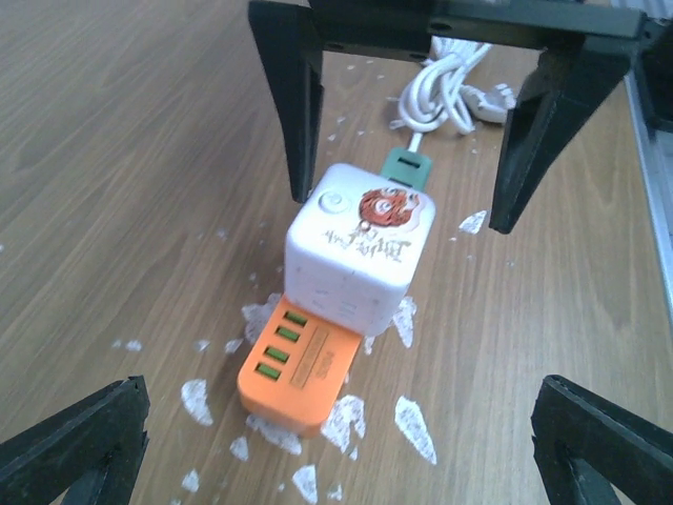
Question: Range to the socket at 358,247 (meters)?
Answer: The socket at 358,247 sits about 0.173m away.

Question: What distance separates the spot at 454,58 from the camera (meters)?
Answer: 0.368m from the camera.

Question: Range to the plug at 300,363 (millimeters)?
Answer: Its depth is about 205mm.

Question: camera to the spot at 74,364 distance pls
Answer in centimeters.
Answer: Roughly 23.2cm from the viewpoint.

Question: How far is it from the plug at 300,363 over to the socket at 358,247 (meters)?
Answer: It's about 0.070m.

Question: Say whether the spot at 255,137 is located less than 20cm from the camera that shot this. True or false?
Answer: False.

